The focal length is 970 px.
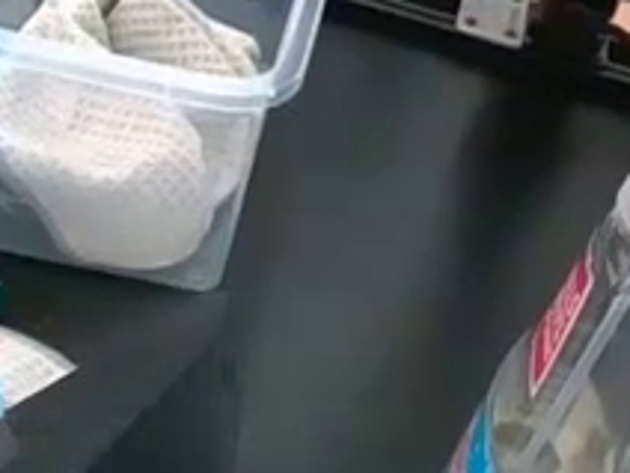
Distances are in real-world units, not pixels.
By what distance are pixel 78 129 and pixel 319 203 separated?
0.189 meters

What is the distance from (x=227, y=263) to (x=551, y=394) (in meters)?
0.264

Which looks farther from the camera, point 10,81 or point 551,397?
point 10,81

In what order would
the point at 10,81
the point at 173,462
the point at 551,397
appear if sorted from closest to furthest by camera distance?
the point at 173,462 < the point at 551,397 < the point at 10,81

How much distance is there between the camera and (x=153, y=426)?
0.263 ft

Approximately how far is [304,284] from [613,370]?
263 millimetres

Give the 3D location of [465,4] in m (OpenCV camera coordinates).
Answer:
(0.115, -0.176, 0.720)

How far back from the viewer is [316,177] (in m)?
0.597

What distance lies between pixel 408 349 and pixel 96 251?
168mm

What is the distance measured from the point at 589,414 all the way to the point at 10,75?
10.47 inches

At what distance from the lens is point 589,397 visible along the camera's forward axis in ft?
0.984

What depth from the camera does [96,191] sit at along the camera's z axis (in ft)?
1.481

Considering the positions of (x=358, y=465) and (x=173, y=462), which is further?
(x=358, y=465)

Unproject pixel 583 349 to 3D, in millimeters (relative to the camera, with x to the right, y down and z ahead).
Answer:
(83, 35, 293)

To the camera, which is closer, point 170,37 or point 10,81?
point 10,81

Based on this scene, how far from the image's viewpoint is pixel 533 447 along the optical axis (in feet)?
1.046

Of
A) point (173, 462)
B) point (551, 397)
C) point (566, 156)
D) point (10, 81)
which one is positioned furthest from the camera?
point (566, 156)

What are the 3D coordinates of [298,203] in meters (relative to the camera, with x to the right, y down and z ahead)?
(-0.008, -0.020, 0.577)

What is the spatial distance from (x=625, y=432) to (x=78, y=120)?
25.6 cm

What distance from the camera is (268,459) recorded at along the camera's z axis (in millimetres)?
457

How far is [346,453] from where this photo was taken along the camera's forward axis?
465 millimetres

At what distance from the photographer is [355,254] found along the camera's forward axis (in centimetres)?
55.5

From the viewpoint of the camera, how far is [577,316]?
0.293m
